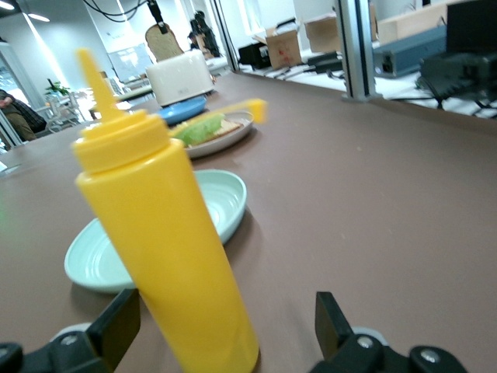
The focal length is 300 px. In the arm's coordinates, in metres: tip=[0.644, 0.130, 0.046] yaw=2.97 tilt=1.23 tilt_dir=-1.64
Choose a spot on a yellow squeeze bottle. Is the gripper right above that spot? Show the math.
Yellow squeeze bottle: pixel (137, 182)
Where the gripper would land: (230, 297)
Gap right in the image ≈ -0.006 m
Gap up in the image ≈ -0.024 m (measured parallel to the ground, though from here the point appears above the landing spot)
Image right, in the arm's axes = (cos(yaw), sin(yaw)) = (cos(2.97), sin(2.97)) = (-0.985, 0.171)
Image up, in the arm's axes = (-sin(yaw), cos(yaw)) = (-0.171, -0.985)
Move = gap right * image right + gap up * image up = -0.006 * (-0.985, 0.171) + (-0.024) * (-0.171, -0.985) = (0.010, 0.023) m
Target = tip + move = (0.644, 0.130) + (0.010, 0.023) = (0.654, 0.153) m
Distance to move = sqrt(0.010^2 + 0.023^2) = 0.025 m
Lined up (within 0.02 m)? 0.025 >= 0.02, so no
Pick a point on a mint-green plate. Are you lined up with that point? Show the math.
Mint-green plate: pixel (94, 266)
Where the gripper would land: (230, 297)
Gap right in the image ≈ -0.160 m
Gap up in the image ≈ 0.112 m
Image right, in the arm's axes = (cos(yaw), sin(yaw)) = (cos(2.97), sin(2.97)) = (-0.985, 0.171)
Image up, in the arm's axes = (-sin(yaw), cos(yaw)) = (-0.171, -0.985)
Move = gap right * image right + gap up * image up = -0.160 * (-0.985, 0.171) + 0.112 * (-0.171, -0.985) = (0.138, -0.138) m
Target = tip + move = (0.644, 0.130) + (0.138, -0.138) = (0.782, -0.008) m
Distance to move = sqrt(0.138^2 + (-0.138)^2) = 0.195 m
Lined up (within 0.02 m)? 0.195 >= 0.02, so no
